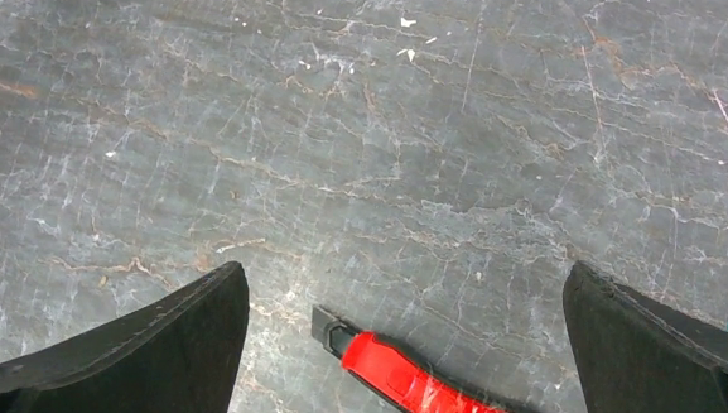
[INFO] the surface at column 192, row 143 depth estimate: 390 mm.
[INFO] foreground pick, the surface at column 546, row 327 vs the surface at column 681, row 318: The surface at column 681, row 318.
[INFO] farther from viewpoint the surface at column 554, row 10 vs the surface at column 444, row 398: The surface at column 554, row 10.
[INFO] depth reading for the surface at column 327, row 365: 341 mm.
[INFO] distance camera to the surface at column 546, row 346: 321 mm.
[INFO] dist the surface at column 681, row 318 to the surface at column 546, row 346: 239 mm.
